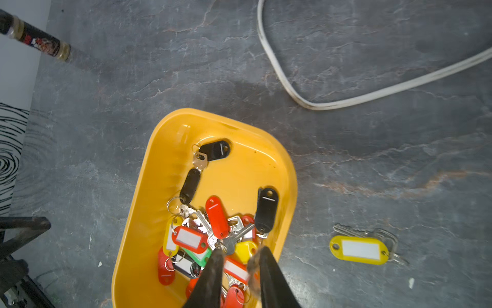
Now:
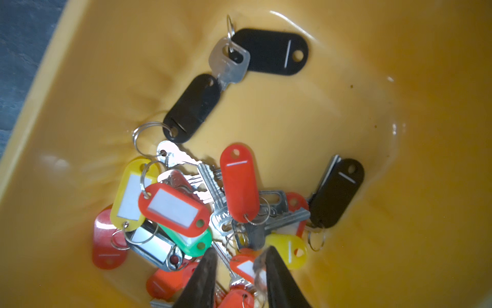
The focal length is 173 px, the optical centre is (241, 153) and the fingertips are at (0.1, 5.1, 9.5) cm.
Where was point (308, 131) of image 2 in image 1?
[242, 180]
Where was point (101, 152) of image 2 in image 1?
[154, 216]
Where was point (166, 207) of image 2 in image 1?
[185, 238]
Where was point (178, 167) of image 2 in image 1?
[190, 216]
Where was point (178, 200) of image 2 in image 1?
[190, 233]
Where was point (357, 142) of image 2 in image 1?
[268, 177]
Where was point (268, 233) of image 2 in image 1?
[235, 242]
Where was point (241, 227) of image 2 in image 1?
[222, 242]
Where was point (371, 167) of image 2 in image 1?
[280, 189]
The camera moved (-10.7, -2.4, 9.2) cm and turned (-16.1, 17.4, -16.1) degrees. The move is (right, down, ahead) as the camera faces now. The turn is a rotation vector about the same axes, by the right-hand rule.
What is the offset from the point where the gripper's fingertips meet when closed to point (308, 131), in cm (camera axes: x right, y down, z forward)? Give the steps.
In image 1: (242, 180)
Lens distortion: small
With the camera's turn undone = (242, 180) rotated by (16.1, -17.4, 16.1) degrees = (187, 123)
Disparity in x = 187 - 308 = -121 px
Pixels from centre = 187 - 241 = -54 px
Depth = (focal length * move right - pixels from centre * move ahead) / disparity = (173 * (-10.7) - (-54) * 9.2) / (-121) = (-1851.1 - (-496.8)) / (-121) = -1354.3 / (-121) = 11.2 cm
Right of the camera = (x - centre x) * depth / focal length = (308 - 241) * 11.2 / 173 = 4.3 cm
Down from the camera = (y - centre y) * depth / focal length = (131 - 153) * 11.2 / 173 = -1.4 cm
From the fingertips = (right, down, depth) - fingertips = (4.3, -1.4, 11.2) - (0.1, 5.1, 9.5) = (4.2, -6.5, 1.7) cm
Between the fingers? no
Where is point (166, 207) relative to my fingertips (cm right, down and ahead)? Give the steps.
In image 1: (185, 238)
Lens distortion: small
With the camera's turn undone = (185, 238) rotated by (16.1, -17.4, 16.1) degrees = (109, 166)
Disparity in x = 109 - 166 = -57 px
Pixels from centre = 109 - 241 = -132 px
Depth = (focal length * move right - pixels from centre * move ahead) / disparity = (173 * (-10.7) - (-132) * 9.2) / (-57) = (-1851.1 - (-1214.4)) / (-57) = -636.7 / (-57) = 11.2 cm
Right of the camera ~ -4.9 cm
Down from the camera ~ 3.3 cm
From the fingertips = (right, down, depth) - fingertips = (-4.9, 3.3, 11.2) - (0.1, 5.1, 9.5) = (-5.0, -1.8, 1.7) cm
Between the fingers? no
